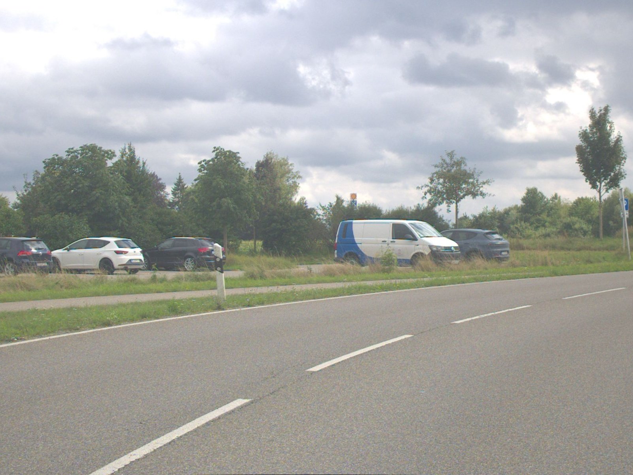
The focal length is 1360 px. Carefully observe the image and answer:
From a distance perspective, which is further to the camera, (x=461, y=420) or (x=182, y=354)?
(x=182, y=354)

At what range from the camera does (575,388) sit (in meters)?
12.2

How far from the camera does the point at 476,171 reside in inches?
2889

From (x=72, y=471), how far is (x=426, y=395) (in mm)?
4246

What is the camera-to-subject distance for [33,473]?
7.73 m

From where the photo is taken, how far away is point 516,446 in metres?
9.06

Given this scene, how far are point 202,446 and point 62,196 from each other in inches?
2027

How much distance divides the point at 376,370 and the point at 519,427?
3303 mm

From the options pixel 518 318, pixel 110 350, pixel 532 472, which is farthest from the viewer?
pixel 518 318

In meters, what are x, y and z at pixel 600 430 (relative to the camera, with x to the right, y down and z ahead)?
(2.06, 1.39, 9.86)

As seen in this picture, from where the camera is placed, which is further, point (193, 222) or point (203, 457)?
point (193, 222)

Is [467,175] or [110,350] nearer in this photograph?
[110,350]

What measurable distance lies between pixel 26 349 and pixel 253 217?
45.8 meters

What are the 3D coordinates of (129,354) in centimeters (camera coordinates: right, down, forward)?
(-195, 122, 1416)

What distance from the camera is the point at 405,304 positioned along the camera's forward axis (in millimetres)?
22090

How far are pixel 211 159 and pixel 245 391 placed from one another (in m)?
49.8

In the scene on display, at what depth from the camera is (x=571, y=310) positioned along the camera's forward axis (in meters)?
21.0

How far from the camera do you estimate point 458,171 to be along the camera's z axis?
238 feet

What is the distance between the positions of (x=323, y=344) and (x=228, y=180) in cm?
4410

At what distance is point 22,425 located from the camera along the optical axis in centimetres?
940

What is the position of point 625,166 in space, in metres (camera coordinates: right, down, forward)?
(16.78, -3.86, 73.82)

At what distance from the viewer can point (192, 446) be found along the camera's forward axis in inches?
347

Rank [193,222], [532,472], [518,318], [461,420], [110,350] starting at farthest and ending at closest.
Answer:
1. [193,222]
2. [518,318]
3. [110,350]
4. [461,420]
5. [532,472]
